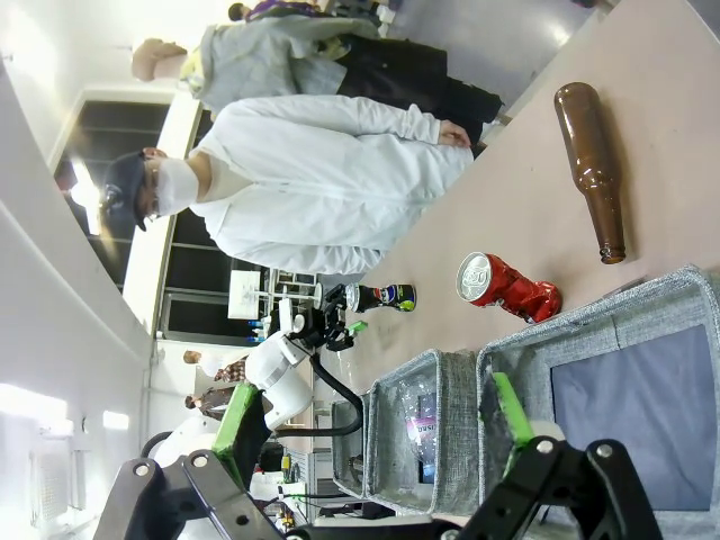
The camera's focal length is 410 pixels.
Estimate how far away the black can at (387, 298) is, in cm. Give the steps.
Actual span ≈ 13.6 cm
Endpoints: (347, 298), (415, 298)
Apparent span = 415 − 347 = 68 px
Depth = focal length × actual span ÷ apparent span = 410 × 13.6 ÷ 68 = 82.0 cm
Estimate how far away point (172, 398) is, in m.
5.100
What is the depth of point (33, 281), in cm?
211.0
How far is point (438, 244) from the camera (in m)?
0.739
